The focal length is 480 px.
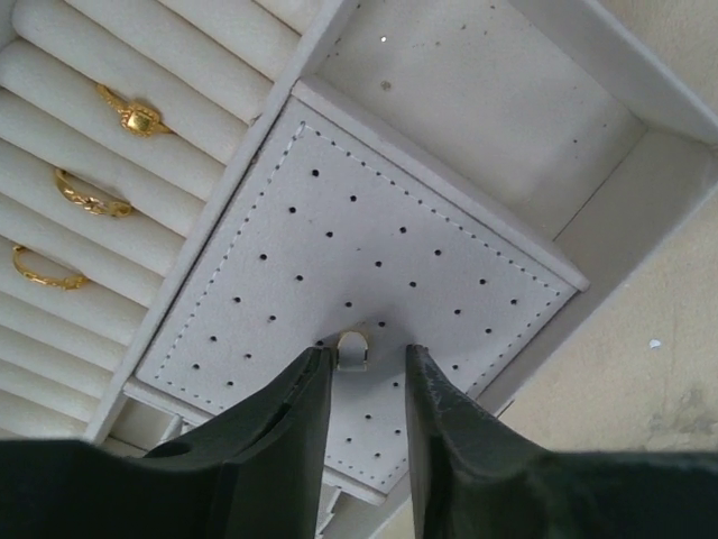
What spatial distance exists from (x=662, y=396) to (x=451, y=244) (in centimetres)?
19.6

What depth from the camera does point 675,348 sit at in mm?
236

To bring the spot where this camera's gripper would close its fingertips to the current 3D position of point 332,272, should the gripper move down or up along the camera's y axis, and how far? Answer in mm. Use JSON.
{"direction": "up", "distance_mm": 26}

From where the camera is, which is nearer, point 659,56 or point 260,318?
point 260,318

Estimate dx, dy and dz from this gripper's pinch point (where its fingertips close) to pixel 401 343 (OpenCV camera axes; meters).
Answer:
(0.011, -0.004, 0.000)

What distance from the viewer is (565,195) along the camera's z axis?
0.521 ft

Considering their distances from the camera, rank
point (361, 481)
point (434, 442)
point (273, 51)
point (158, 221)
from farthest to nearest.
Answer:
point (361, 481) → point (158, 221) → point (273, 51) → point (434, 442)

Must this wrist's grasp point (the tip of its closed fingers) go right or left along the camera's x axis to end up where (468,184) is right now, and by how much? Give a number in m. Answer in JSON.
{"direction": "right", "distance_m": 0.030}

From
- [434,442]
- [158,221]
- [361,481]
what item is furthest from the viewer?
[361,481]

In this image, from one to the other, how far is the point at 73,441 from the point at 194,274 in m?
0.110

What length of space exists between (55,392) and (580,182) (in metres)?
0.190

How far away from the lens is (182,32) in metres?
0.120

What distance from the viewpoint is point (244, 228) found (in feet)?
0.440

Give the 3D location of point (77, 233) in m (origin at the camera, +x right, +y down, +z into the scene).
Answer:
(-0.080, -0.010, 0.143)

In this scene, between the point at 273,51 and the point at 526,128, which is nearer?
the point at 273,51

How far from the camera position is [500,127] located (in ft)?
0.494

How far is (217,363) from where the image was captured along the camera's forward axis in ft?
0.502

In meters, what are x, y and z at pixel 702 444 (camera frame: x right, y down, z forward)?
(0.200, 0.101, 0.263)

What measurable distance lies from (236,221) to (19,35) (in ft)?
0.220

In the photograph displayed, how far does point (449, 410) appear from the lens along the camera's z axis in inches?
3.52

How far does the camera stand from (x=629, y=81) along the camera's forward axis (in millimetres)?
124

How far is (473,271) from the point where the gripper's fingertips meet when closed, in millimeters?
42

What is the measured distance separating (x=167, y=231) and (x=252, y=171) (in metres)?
0.035

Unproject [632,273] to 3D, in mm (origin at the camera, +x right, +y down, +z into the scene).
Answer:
(73, 1, 124)

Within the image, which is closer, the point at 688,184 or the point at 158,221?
the point at 688,184

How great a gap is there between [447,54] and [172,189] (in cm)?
8.9

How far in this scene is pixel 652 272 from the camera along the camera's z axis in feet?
0.713
